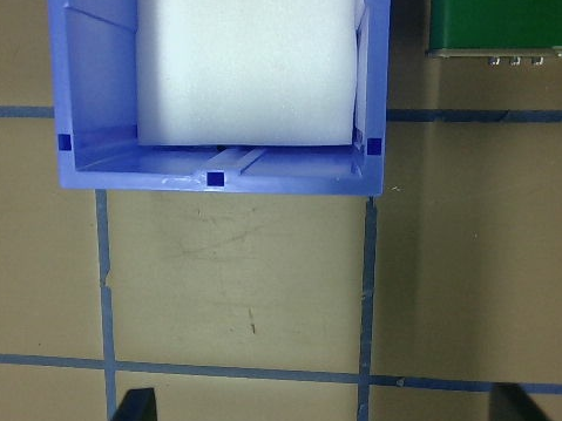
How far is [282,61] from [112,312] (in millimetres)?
278

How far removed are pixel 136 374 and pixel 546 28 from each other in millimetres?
444

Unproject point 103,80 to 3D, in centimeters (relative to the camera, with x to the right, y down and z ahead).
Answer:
(-12.1, -8.9, 36.9)

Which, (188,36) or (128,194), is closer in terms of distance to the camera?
(188,36)

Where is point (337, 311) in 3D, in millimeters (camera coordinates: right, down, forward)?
(50, 89, 481)

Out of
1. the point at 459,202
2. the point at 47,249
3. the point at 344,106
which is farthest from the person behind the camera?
the point at 47,249

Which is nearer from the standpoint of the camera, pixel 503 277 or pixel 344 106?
pixel 344 106

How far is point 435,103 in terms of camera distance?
0.437 metres

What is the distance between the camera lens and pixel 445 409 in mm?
489

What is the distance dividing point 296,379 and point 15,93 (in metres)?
0.357

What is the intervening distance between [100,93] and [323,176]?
164 millimetres

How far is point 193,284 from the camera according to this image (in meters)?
0.491

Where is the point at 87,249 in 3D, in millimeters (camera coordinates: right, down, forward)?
(-177, 35, 495)

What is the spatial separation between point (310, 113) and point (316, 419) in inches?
11.11

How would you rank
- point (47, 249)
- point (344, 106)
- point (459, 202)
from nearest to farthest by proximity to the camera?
point (344, 106) < point (459, 202) < point (47, 249)

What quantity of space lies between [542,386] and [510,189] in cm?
17.8

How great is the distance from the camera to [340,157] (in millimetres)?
402

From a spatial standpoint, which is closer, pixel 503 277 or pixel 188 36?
pixel 188 36

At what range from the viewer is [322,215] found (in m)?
0.465

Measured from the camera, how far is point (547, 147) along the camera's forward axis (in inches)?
17.12

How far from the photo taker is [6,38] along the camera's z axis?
0.464 meters

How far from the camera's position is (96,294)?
50.3 centimetres

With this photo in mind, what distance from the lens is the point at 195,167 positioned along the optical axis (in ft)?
1.179
